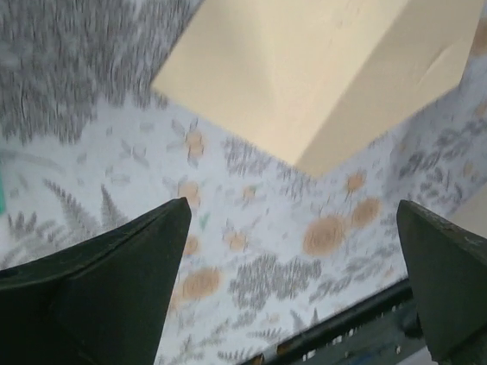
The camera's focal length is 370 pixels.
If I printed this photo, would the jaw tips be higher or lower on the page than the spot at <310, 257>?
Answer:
higher
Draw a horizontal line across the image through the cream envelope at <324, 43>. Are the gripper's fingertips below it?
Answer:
yes
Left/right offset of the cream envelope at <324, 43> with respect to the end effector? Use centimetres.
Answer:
right 1.9 cm
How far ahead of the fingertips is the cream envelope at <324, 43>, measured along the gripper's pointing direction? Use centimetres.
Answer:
12.7 cm
